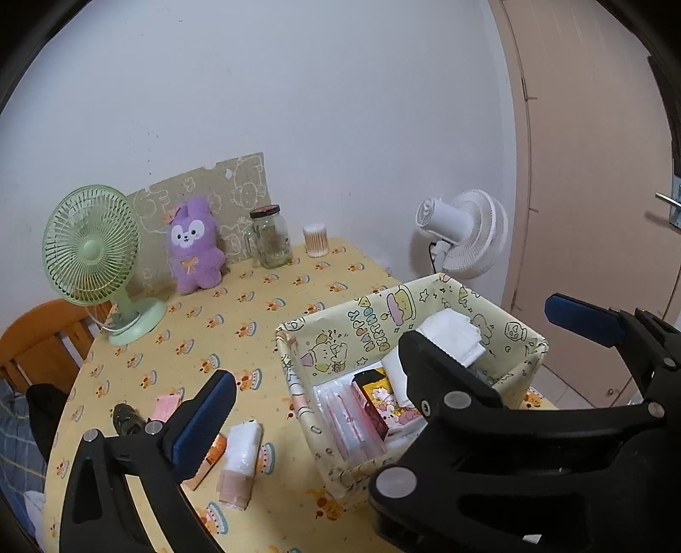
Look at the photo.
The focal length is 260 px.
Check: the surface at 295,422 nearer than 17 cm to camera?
no
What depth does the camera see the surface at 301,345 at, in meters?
Estimated at 0.245 m.
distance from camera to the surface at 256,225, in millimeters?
Close to 560 mm.
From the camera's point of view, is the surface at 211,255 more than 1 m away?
no
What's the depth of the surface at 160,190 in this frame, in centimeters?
It's about 50.7 cm away.
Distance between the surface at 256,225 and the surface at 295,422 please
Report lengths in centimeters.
That's roughly 45.2 cm.
